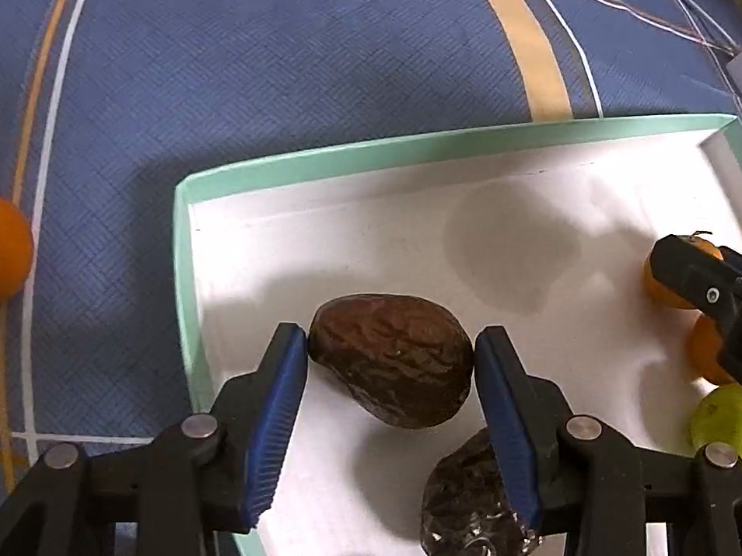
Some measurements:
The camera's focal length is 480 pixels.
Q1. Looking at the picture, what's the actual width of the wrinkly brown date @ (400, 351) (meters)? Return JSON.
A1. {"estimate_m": 0.042}

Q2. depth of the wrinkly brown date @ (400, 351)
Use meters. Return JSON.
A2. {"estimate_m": 0.111}

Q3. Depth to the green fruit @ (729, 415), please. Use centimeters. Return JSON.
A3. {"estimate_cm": 13.4}

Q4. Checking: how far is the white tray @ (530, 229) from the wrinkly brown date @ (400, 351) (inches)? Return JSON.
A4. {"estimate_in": 3.4}

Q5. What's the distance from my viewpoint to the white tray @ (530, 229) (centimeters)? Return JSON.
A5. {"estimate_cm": 17.6}

